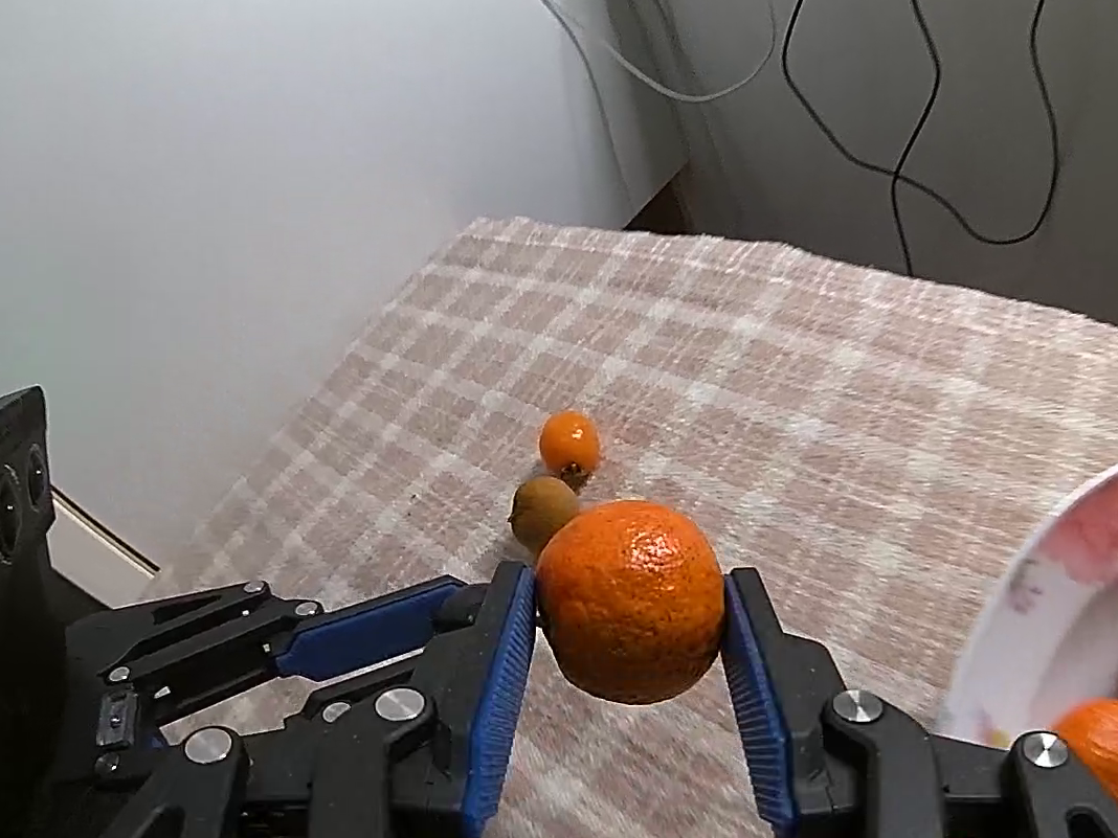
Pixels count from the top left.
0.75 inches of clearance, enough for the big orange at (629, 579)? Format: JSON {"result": false}
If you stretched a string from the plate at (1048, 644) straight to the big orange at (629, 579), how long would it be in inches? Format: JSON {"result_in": 5}
